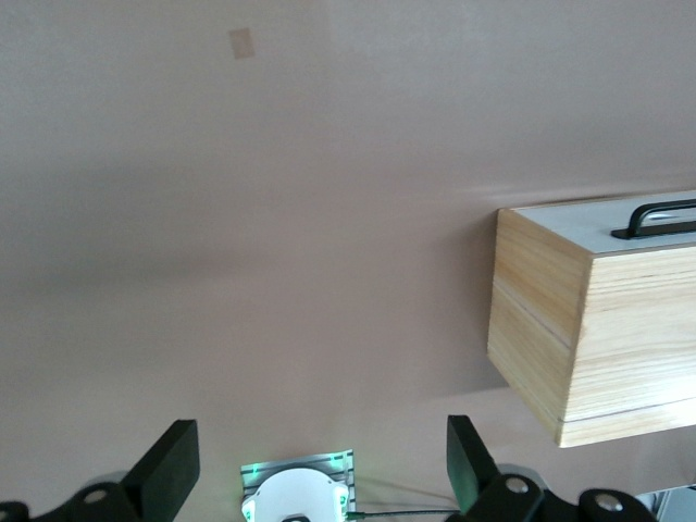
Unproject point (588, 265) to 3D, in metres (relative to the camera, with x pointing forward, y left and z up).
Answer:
(0.430, -0.244, 0.000)

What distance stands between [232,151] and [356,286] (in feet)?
0.82

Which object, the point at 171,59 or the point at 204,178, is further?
the point at 204,178

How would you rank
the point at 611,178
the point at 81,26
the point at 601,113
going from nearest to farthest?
1. the point at 81,26
2. the point at 601,113
3. the point at 611,178

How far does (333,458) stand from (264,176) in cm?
49.9

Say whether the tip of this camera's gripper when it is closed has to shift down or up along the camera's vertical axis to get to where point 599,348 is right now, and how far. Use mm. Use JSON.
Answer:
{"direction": "down", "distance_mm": 30}

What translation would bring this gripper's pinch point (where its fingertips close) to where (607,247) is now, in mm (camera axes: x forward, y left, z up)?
(281, -283, 82)

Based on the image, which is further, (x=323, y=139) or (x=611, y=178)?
(x=611, y=178)

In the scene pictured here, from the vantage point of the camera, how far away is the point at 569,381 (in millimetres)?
482

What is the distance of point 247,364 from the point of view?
63.7 cm

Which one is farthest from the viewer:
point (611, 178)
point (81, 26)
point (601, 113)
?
point (611, 178)

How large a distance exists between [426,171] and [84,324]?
512 millimetres

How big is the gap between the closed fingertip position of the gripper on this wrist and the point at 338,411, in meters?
0.56

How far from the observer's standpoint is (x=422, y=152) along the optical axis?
1.834 feet

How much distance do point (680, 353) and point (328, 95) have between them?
1.704 ft

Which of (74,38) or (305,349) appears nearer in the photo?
(74,38)

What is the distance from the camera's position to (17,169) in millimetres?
489

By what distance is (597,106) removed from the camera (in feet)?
1.88

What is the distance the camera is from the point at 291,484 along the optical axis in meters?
0.71

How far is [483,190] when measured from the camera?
0.59 meters

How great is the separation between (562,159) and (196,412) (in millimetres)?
665

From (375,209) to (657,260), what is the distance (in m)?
0.33

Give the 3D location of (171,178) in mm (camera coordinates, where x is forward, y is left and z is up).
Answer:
(520, 223, 108)

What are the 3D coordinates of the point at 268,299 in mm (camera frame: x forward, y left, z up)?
(602, 119, -48)

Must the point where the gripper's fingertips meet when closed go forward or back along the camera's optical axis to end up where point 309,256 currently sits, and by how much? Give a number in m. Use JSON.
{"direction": "forward", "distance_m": 0.423}

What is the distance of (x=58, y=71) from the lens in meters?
0.46

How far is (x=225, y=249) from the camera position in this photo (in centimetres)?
56.5
